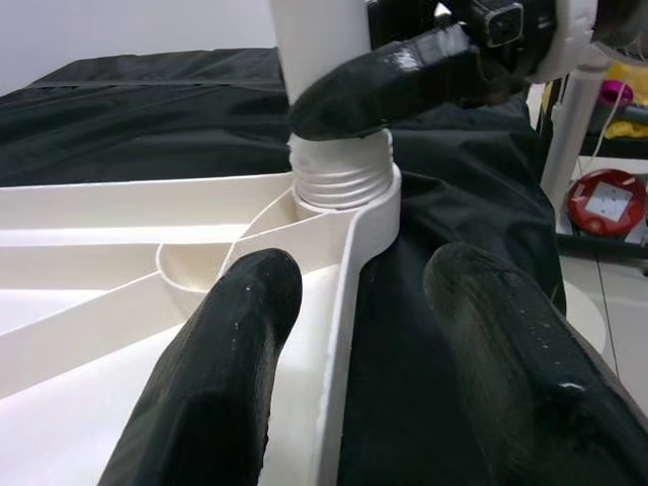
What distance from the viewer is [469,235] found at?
201 mm

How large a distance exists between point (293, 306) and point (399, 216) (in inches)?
4.48

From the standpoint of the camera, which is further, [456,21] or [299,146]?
[299,146]

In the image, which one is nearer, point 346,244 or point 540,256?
point 346,244

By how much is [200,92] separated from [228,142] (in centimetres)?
11.5

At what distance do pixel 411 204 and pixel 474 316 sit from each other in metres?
0.150

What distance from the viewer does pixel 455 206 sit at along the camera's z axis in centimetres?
21.5

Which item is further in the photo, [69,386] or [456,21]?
[69,386]

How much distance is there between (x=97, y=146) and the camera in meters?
0.323

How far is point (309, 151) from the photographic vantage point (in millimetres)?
165

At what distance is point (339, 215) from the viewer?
0.174 meters

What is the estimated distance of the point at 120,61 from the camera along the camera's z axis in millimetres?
516

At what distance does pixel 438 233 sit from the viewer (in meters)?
0.200

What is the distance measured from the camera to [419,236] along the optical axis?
0.675 ft

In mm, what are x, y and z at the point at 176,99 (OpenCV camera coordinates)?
(-143, -129, 382)

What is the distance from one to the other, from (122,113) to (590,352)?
0.402 meters

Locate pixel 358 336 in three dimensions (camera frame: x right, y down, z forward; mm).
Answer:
(13, 42, 173)
